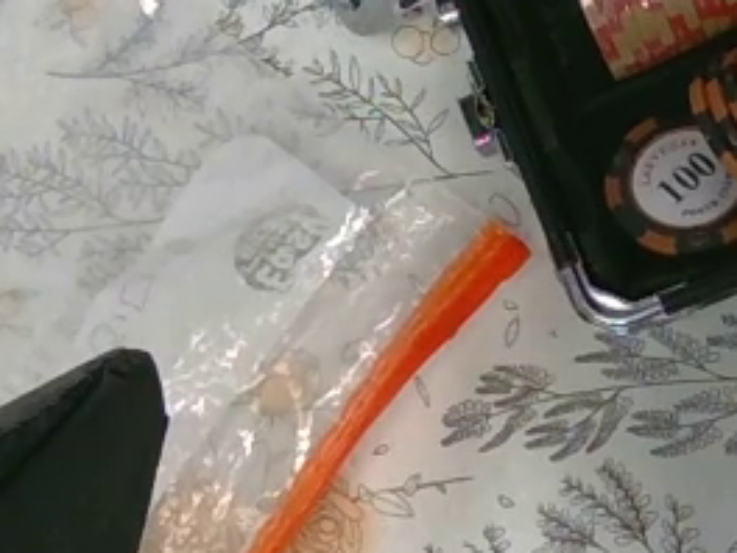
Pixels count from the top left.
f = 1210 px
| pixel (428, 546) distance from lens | 31.7 cm. |
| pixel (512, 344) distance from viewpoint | 31.3 cm. |
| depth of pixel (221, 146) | 34.7 cm. |
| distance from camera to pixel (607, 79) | 28.2 cm. |
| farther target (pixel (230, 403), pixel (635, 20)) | Pixel (230, 403). |
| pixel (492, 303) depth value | 31.5 cm. |
